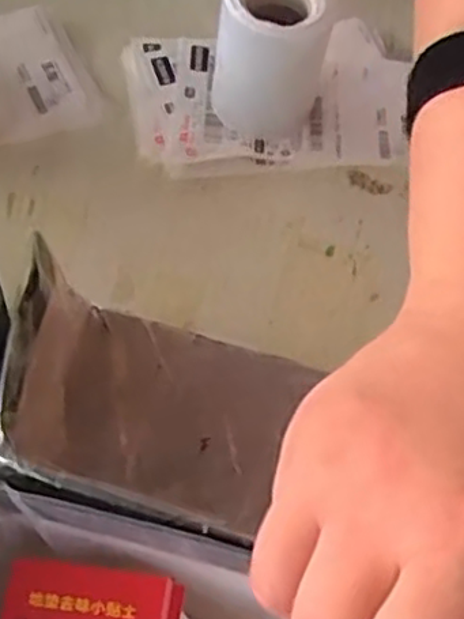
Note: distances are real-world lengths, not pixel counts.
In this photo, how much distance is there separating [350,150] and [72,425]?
0.665ft

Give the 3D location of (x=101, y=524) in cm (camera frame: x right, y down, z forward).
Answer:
(-4.3, 7.0, 26.1)

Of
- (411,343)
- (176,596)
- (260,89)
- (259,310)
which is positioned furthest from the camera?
(260,89)

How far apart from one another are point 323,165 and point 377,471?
0.251 m

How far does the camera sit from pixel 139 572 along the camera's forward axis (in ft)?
0.904

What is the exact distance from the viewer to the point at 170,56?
44.5 cm

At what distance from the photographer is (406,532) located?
18.7 cm

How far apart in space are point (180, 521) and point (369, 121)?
0.843ft

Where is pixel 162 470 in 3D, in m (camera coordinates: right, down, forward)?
(-0.028, 0.066, 0.328)

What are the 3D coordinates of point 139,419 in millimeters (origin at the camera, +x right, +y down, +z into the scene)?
(-39, 47, 340)

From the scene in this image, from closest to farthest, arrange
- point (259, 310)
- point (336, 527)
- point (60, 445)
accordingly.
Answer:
point (336, 527), point (60, 445), point (259, 310)

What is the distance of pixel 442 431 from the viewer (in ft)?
0.661

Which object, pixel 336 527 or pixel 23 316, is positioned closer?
pixel 336 527

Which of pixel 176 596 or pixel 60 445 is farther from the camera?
pixel 60 445

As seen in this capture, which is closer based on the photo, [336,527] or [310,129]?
[336,527]

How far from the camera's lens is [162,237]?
1.290 feet

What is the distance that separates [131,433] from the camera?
337 millimetres

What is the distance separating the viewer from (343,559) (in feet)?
0.647

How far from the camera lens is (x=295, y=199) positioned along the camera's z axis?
1.360ft

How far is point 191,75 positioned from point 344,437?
0.930 ft

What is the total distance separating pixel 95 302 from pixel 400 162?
173 mm

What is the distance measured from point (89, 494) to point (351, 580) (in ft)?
0.343

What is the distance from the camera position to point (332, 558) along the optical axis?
199 mm
